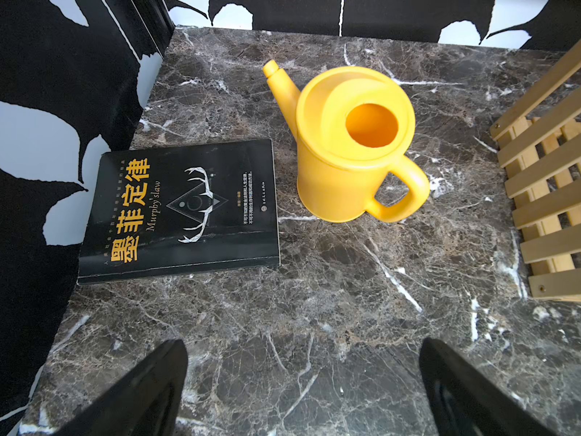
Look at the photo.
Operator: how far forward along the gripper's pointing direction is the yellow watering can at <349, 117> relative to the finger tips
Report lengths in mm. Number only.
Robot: 146
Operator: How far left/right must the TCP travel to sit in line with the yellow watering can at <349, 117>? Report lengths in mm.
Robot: right: 39
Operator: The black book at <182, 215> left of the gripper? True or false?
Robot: true
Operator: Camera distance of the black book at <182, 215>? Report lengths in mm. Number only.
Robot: 272
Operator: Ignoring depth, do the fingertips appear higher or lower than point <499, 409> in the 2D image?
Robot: higher
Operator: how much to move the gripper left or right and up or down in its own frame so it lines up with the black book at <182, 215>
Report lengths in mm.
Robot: left: 132 / down: 39
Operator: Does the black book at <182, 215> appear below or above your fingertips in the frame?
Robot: above
